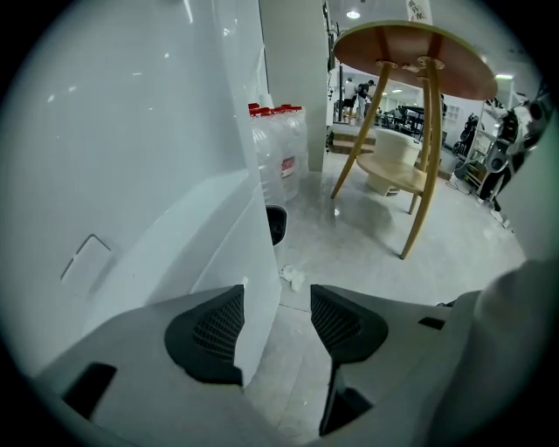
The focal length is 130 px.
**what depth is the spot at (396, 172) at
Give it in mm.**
417 millimeters

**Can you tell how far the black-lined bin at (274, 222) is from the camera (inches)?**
17.3 inches

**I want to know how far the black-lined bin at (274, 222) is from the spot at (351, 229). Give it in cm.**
39.0 centimeters

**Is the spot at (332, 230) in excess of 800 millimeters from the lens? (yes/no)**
no

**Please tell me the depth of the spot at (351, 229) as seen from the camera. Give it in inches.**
23.0 inches

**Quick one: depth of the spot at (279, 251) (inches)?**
14.1 inches

